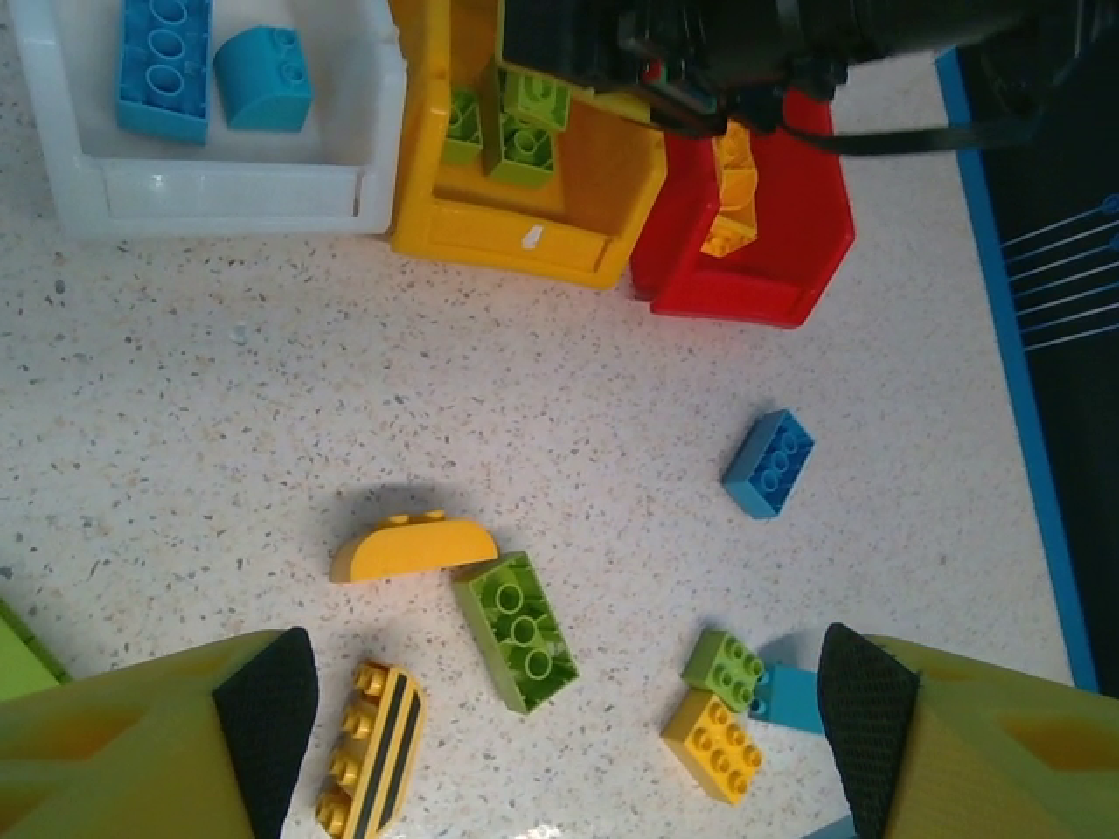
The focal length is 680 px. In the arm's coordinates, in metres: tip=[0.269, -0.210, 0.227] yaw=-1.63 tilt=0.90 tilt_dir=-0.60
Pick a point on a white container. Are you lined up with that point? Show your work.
White container: pixel (210, 193)
Going straight down, the gripper lands at: (274, 622)
Error right in the picture ≈ -0.047 m
Error up in the picture ≈ 0.155 m
Picture right, in the arm's axes = (cos(yaw), sin(yaw)) = (cos(-1.63), sin(-1.63)) = (-0.059, -0.998)
Picture up, in the arm's axes = (-sin(yaw), cos(yaw)) = (0.998, -0.059)
Move = error right × picture right + error up × picture up = -0.047 × (-0.059, -0.998) + 0.155 × (0.998, -0.059) = (0.157, 0.038) m
Goal = tip + move = (0.269, -0.210) + (0.157, 0.038) = (0.426, -0.172) m
Distance to move = √(0.157² + 0.038²) = 0.162 m
Lined up (within 0.02 m)? 0.162 ≥ 0.02, so no
